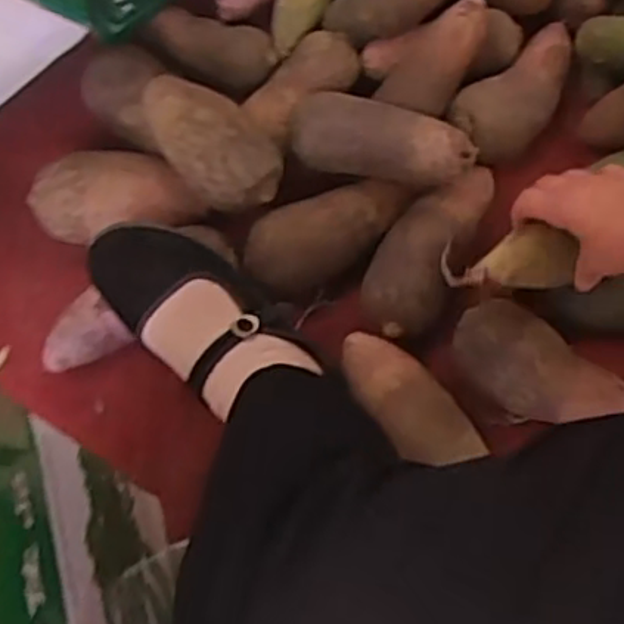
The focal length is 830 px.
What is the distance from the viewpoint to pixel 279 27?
0.832 meters

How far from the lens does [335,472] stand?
347 mm

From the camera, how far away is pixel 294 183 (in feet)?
2.528

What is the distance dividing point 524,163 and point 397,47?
17.2 cm

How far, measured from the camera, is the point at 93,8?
2.592 feet

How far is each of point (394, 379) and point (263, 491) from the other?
0.573 feet

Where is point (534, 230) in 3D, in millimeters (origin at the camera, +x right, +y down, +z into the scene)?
(173, -63, 626)

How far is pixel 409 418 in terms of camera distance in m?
0.663

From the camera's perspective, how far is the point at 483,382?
2.226ft

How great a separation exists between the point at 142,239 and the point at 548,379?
1.125ft

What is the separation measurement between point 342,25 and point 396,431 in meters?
0.405

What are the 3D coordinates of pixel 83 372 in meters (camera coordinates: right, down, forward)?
(-0.200, 0.048, 0.776)

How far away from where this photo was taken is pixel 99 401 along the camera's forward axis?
2.551 feet

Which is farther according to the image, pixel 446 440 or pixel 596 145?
pixel 596 145

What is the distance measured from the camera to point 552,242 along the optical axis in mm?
623

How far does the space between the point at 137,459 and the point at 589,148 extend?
0.508 m

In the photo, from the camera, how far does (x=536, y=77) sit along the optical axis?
0.784 metres

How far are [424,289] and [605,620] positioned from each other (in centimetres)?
38.9

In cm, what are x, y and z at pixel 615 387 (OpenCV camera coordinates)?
(24.7, 5.8, 67.3)

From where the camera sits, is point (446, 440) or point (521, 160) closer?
point (446, 440)
